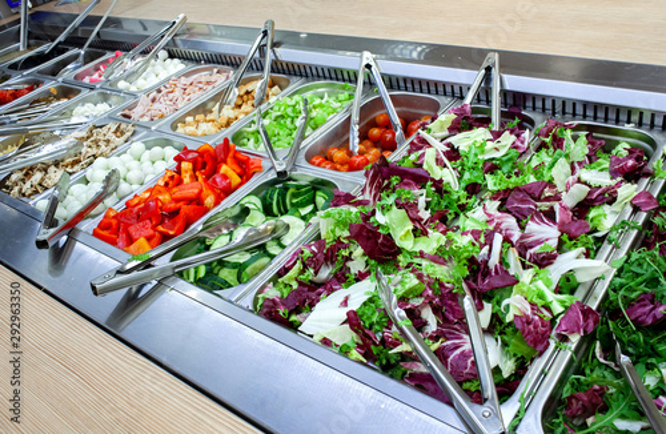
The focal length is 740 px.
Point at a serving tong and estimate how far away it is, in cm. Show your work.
Position in the image: (189, 261)
Endpoints: (92, 289), (287, 224)
Size in the image = sqrt((287 - 92)**2 + (289 - 224)**2) = 206 px
Actual size ~ 20.5 cm
Distance from the camera = focal length * actual size / size in the image = 740 * 20.5 / 206 = 73.6 cm
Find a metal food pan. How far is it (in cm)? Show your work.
Position in the image: (276, 181)
Endpoints: (215, 292), (315, 172)
Size in the image = sqrt((315 - 215)**2 + (292 - 172)**2) = 156 px
Actual size ~ 18.9 cm
Distance from the camera = focal length * actual size / size in the image = 740 * 18.9 / 156 = 89.7 cm
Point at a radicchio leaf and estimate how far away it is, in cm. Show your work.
Position in the image: (534, 326)
Endpoints: (530, 304), (542, 353)
Size in the image = sqrt((542 - 530)**2 + (353 - 304)**2) = 50 px
Actual size ~ 4.1 cm
Distance from the camera = focal length * actual size / size in the image = 740 * 4.1 / 50 = 60.7 cm
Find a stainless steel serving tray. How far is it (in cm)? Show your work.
Position in the image: (366, 121)
Endpoints: (296, 160), (452, 99)
Size in the image = sqrt((452 - 296)**2 + (160 - 99)**2) = 168 px
Actual size ~ 22.0 cm
Distance from the camera = focal length * actual size / size in the image = 740 * 22.0 / 168 = 96.9 cm
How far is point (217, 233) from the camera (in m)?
0.836
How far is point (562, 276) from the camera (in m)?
0.640
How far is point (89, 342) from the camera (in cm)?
71.7
